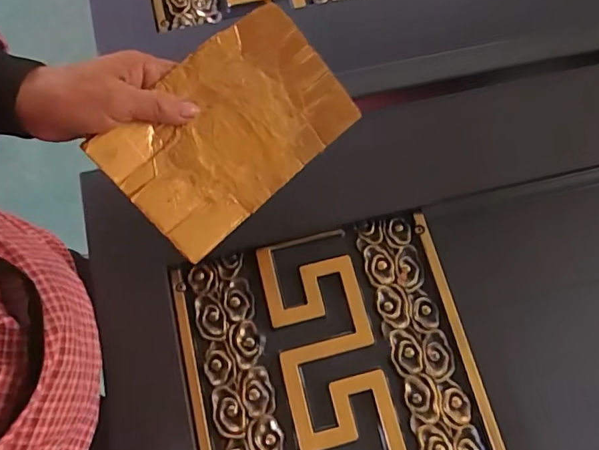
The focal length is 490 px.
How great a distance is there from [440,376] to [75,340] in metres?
0.324

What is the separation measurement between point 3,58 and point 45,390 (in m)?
0.223

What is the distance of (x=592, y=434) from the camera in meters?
0.486

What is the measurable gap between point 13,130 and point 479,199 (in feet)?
1.426

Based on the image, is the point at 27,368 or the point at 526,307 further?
the point at 526,307

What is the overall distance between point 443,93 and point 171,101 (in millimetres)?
335

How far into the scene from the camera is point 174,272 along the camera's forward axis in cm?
48.9

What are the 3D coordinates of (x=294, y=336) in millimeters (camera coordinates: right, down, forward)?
(-5, 108, 481)

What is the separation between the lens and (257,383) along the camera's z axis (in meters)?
0.468

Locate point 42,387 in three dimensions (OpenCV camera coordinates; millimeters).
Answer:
(-177, 111, 342)

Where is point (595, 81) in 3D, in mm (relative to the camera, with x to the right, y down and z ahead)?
(341, -165, 557)

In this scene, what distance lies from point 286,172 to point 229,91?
72 millimetres

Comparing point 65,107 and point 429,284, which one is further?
point 429,284

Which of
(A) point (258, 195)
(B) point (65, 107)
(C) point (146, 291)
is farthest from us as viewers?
(C) point (146, 291)

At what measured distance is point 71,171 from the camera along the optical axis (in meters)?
1.212

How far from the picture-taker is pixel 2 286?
35.8 centimetres

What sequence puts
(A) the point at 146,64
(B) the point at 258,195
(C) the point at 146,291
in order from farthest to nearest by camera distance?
(C) the point at 146,291 → (B) the point at 258,195 → (A) the point at 146,64

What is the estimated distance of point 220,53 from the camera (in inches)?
13.65

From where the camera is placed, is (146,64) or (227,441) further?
(227,441)

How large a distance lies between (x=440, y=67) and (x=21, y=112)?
422 mm

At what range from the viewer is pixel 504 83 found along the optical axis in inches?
21.63

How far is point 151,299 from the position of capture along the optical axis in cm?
70.0

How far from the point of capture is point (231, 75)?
1.153 feet
